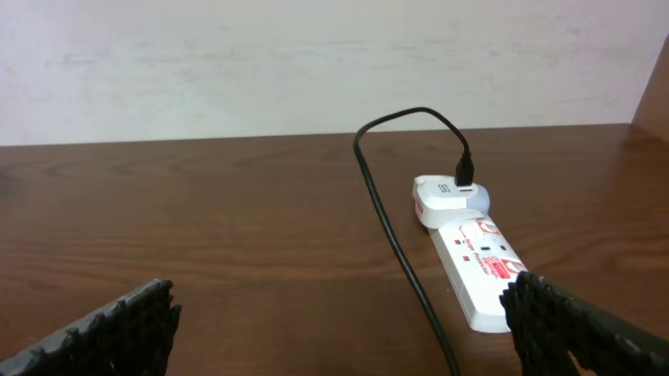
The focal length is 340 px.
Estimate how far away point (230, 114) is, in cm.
60.0
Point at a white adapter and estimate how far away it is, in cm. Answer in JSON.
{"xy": [482, 262], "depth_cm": 29.9}
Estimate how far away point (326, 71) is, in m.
0.56
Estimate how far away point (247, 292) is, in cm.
31.2
